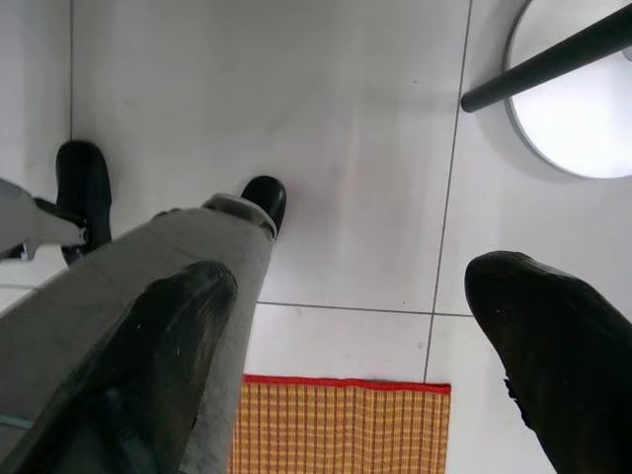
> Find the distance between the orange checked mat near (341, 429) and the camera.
63.2 cm.
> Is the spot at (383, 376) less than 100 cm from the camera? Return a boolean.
True
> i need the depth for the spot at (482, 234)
59.5 cm.
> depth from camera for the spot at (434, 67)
55.5 cm.
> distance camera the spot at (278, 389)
62.6 cm.
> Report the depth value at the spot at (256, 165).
57.1 cm.
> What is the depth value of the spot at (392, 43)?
54.9 cm.
